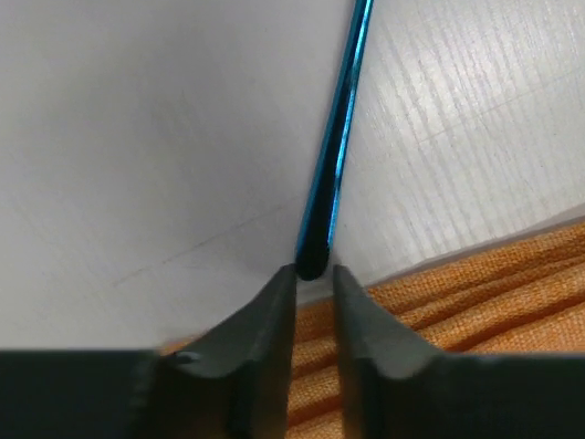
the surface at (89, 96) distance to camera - 13.5 centimeters
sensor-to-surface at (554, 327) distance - 13.0 centimeters
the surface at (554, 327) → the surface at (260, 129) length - 11.1 centimeters
